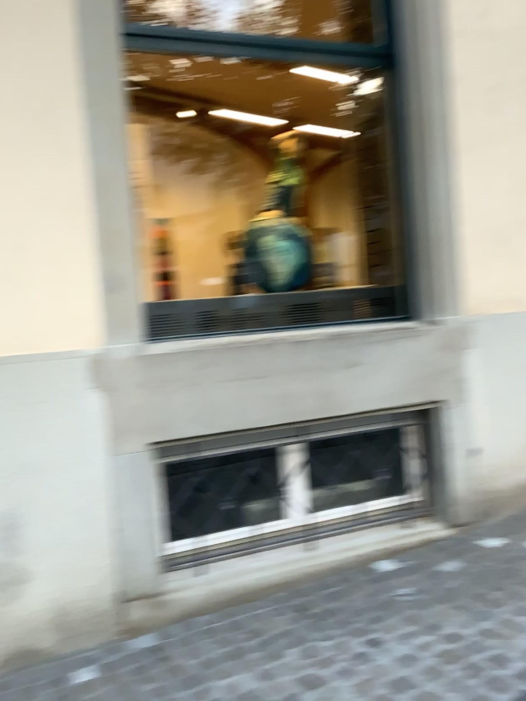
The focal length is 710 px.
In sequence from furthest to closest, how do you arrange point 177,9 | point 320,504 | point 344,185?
1. point 344,185
2. point 320,504
3. point 177,9

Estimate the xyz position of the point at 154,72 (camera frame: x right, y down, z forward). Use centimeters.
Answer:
(-45, -116, 291)

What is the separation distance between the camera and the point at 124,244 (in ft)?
9.44

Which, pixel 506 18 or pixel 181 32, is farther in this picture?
pixel 506 18

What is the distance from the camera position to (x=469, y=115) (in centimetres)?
340

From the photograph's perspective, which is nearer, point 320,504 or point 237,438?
point 237,438

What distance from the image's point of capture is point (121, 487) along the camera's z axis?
114 inches

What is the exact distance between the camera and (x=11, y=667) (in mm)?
2758

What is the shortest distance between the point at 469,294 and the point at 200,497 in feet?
5.26

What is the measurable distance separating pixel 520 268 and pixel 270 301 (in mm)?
1281

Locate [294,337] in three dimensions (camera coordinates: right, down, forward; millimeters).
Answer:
(138, -56, 3151)

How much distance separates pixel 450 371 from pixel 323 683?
158 centimetres

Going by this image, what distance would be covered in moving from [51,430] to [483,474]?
6.73 ft

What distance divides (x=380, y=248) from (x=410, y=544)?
1.51 m

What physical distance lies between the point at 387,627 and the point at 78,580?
3.97 feet

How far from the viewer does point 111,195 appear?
285 cm

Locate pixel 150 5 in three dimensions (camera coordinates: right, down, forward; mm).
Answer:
(-474, -1458, 2948)

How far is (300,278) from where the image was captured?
11.8ft

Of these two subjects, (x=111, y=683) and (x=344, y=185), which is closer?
(x=111, y=683)

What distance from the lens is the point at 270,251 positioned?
136 inches

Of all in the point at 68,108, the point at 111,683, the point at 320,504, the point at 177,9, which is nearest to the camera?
the point at 111,683

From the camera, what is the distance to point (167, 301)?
9.93 feet

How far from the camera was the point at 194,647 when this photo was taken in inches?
109
